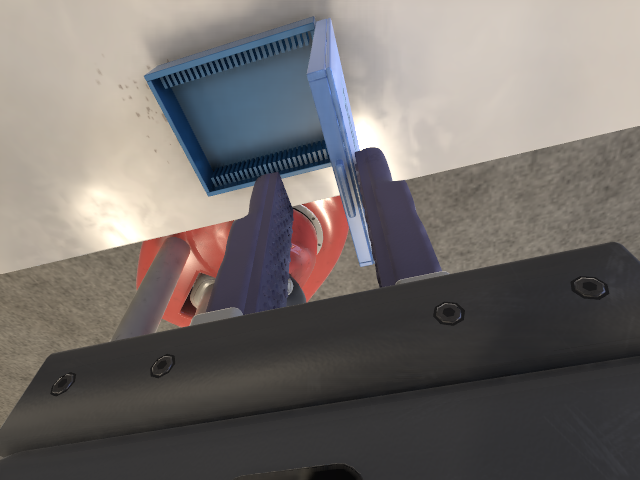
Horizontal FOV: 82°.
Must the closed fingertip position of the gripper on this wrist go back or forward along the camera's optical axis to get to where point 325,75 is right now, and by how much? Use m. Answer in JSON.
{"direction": "back", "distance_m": 0.033}

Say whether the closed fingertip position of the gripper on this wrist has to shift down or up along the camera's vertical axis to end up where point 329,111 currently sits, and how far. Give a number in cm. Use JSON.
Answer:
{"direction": "up", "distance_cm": 2.0}

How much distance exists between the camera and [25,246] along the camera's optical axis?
328 mm

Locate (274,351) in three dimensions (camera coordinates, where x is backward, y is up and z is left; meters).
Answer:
(-0.062, -0.019, 0.008)

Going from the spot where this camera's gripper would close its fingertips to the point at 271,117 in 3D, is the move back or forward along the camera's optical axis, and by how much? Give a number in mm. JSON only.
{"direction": "forward", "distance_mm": 104}

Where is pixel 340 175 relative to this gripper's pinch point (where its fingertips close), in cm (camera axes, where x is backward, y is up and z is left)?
(1.7, 0.0, -0.6)

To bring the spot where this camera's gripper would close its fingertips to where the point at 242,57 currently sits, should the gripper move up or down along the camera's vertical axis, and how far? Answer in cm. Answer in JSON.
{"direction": "up", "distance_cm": 8.4}

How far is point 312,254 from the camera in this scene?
59.8 cm

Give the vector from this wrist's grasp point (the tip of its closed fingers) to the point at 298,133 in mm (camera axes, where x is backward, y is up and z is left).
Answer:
(-111, 52, 16)

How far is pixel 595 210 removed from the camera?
1.189 m

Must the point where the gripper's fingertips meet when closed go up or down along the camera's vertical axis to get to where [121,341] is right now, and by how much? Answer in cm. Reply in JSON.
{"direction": "down", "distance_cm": 4.4}

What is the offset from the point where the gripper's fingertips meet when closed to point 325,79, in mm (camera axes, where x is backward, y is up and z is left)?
(32, 28, -1)

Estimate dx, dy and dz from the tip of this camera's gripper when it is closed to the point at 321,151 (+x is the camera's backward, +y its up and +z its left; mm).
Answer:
(-108, 39, 0)

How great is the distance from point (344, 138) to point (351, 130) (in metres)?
0.041

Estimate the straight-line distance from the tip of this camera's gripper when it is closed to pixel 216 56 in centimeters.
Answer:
11.7

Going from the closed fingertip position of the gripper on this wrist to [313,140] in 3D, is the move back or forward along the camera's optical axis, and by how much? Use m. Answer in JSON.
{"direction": "forward", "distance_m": 0.114}

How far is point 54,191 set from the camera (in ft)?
0.962

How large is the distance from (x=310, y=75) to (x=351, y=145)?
1.40 inches

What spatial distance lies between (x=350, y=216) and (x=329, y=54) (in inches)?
2.31

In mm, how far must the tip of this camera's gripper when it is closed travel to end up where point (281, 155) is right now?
123
